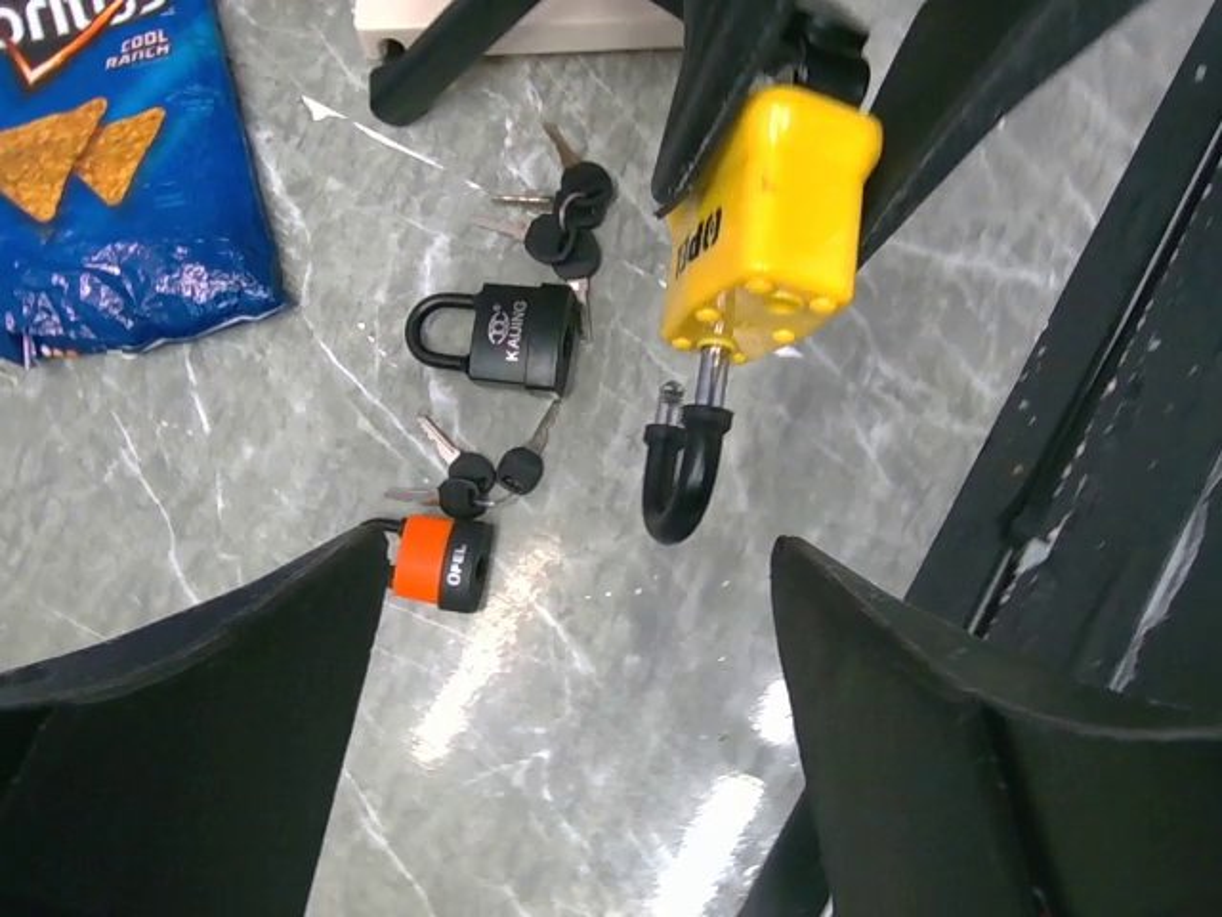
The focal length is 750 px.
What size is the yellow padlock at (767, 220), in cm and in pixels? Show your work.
True size ~ 5.2 cm
Endpoints: (740, 361), (794, 87)
Apparent size = sqrt((794 - 740)**2 + (361 - 87)**2) = 279 px
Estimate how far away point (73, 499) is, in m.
0.41
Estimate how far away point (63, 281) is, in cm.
38.4
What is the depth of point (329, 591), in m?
0.12
